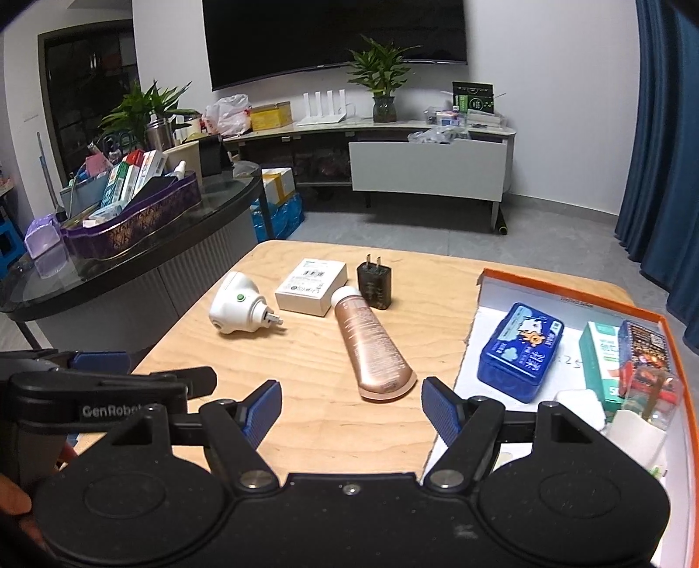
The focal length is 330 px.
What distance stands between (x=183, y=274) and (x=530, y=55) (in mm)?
1654

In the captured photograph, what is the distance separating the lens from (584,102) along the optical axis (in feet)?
3.357

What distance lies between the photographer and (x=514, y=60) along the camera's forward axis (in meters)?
1.047

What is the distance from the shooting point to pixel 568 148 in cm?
121.9

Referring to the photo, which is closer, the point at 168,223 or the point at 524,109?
the point at 168,223

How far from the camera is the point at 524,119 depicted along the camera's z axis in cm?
123.1

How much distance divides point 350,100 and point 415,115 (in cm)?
33.6

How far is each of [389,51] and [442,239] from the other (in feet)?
2.816

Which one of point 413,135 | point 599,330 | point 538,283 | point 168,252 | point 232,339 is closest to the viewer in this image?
point 599,330

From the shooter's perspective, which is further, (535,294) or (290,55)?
(290,55)

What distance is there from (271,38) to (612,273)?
197.3 centimetres

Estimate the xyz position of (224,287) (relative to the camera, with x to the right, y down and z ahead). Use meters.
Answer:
(-0.135, -0.022, 0.330)

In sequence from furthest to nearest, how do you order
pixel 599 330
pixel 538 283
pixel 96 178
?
1. pixel 96 178
2. pixel 538 283
3. pixel 599 330

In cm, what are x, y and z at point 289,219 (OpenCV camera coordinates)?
(-26.9, -38.4, 137.0)

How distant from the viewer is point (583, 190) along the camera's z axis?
1.321m

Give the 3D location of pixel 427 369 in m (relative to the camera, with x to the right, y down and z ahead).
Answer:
(0.069, 0.056, 0.287)

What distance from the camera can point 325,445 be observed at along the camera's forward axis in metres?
0.234

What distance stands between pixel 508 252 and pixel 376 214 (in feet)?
2.080

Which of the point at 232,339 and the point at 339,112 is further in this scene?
the point at 339,112

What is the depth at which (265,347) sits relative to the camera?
1.077 feet

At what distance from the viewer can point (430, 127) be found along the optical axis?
44.17 inches

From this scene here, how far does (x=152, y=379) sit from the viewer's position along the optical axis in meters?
0.126

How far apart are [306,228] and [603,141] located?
1573mm
